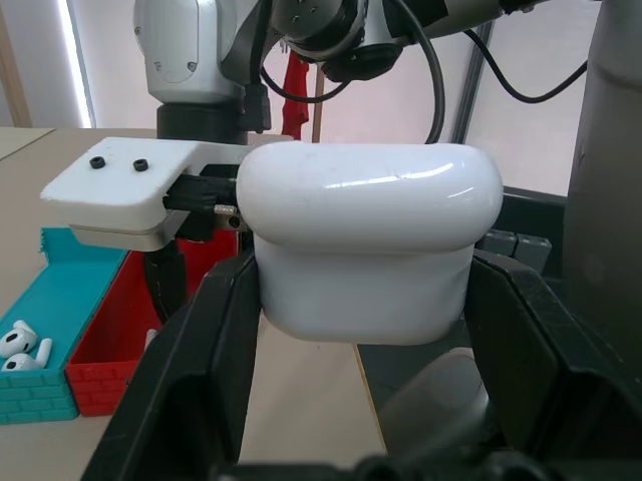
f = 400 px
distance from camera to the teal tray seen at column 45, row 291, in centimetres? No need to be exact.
28 cm
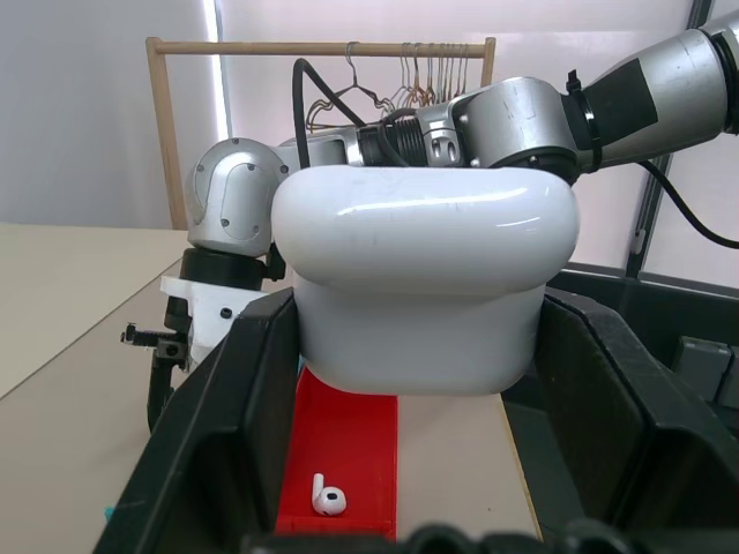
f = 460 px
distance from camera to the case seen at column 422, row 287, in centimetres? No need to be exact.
8 cm
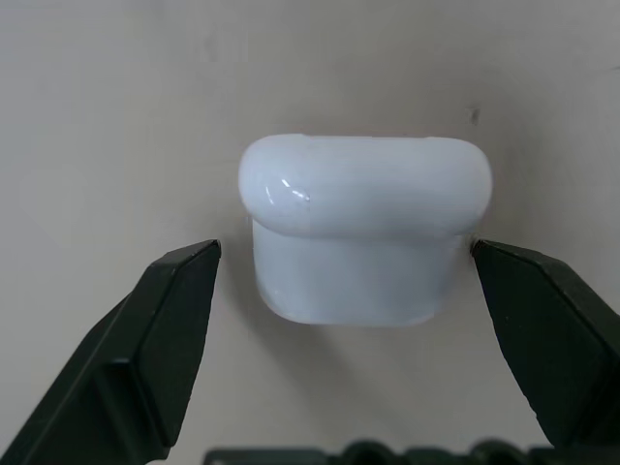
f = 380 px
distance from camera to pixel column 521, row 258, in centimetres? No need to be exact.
8 cm
